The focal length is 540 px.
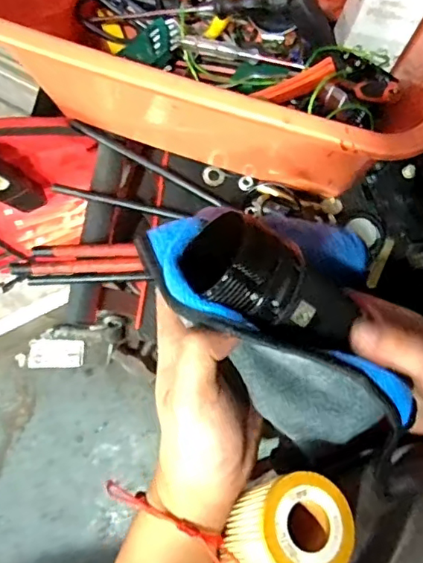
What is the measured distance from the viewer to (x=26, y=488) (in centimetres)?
135.5

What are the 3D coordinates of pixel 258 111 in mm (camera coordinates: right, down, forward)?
(31, -115, 350)

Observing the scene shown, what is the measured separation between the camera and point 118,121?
56.3cm

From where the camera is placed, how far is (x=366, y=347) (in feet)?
1.02

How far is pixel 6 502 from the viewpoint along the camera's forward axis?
1351 mm

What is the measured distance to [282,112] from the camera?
13.71 inches

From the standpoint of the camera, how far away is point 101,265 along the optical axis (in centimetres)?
54.6

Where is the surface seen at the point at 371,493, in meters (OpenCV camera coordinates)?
(0.095, 0.123, 0.326)

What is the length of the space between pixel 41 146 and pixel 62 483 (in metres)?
1.01

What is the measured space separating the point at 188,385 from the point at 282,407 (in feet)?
0.21

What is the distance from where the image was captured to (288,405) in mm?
327

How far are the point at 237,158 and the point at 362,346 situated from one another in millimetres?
308

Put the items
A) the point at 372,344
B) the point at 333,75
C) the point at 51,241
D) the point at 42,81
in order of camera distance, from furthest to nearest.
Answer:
1. the point at 51,241
2. the point at 42,81
3. the point at 333,75
4. the point at 372,344

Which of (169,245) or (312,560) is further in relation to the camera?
(169,245)

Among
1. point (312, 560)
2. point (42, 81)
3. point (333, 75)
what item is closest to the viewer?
point (312, 560)

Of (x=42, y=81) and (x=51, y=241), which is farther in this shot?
(x=51, y=241)

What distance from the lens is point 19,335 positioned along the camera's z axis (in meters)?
1.35

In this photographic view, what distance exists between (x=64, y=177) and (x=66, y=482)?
96.5 centimetres

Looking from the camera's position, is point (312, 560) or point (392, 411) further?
point (392, 411)

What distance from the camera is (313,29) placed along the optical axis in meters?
0.47

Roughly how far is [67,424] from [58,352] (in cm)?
17.3

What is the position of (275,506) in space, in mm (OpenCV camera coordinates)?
(33, 113, 287)

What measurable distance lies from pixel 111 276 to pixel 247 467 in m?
0.27
